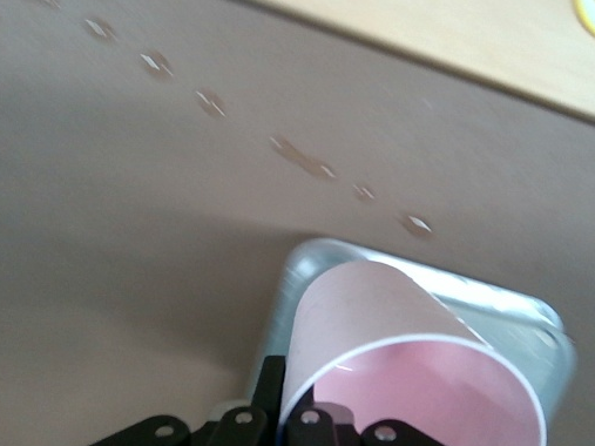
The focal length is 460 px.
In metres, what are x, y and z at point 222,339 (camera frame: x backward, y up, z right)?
(-0.248, -0.063, -0.040)

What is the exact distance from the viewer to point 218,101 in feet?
0.733

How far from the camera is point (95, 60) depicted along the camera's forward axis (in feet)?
0.720

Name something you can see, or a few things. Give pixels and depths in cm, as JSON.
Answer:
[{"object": "cup", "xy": [408, 384], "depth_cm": 18.3}]

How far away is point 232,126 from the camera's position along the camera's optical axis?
0.226 m

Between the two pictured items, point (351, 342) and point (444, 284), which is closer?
point (351, 342)

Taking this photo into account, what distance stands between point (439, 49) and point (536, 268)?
0.128 meters

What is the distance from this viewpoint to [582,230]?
0.239 m

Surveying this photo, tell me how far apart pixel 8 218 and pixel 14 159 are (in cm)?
3.1

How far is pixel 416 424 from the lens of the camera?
0.167 m

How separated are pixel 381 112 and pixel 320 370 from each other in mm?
147

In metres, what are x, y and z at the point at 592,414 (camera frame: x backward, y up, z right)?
(-0.262, -0.115, 0.177)

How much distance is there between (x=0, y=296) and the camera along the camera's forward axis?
24.1 cm

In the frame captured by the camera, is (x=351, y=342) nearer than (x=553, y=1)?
Yes

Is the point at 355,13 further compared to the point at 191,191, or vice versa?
the point at 191,191

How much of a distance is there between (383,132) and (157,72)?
0.371 feet

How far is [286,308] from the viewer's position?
23.5 cm

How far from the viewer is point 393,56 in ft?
0.721
